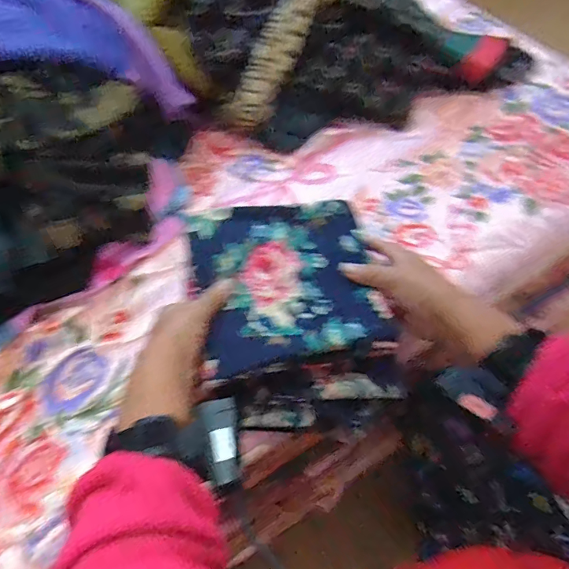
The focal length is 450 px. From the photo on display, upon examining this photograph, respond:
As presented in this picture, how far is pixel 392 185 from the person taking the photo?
64.5 centimetres

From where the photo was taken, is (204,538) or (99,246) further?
(99,246)

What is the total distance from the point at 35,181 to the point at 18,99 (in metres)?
0.088

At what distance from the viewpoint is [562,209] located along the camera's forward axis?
600 millimetres

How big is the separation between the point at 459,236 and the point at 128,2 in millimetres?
606

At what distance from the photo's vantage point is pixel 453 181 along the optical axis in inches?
25.64

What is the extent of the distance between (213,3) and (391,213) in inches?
17.98

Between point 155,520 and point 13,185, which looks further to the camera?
point 13,185

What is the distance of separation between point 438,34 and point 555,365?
0.606 metres

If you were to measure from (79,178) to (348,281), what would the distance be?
0.341 m

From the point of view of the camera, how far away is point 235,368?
0.422m

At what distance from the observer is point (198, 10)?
73.6 centimetres

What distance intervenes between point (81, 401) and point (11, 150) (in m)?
0.289

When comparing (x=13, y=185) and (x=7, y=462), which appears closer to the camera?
(x=7, y=462)

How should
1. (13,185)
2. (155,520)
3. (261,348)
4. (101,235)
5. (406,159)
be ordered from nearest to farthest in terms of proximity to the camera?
(155,520), (261,348), (13,185), (101,235), (406,159)

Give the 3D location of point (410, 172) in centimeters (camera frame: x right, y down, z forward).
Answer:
(18.4, -16.4, 66.0)

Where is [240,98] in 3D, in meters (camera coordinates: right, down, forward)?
(-0.065, -0.277, 0.674)

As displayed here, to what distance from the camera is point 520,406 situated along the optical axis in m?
0.381

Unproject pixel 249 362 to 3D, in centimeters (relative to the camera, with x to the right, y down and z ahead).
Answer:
(-3.3, 7.4, 42.6)

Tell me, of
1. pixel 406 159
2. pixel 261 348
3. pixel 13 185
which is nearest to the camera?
pixel 261 348

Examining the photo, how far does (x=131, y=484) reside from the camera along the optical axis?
0.953ft

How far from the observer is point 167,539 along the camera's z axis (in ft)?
0.892

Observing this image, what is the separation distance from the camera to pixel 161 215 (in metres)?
0.632
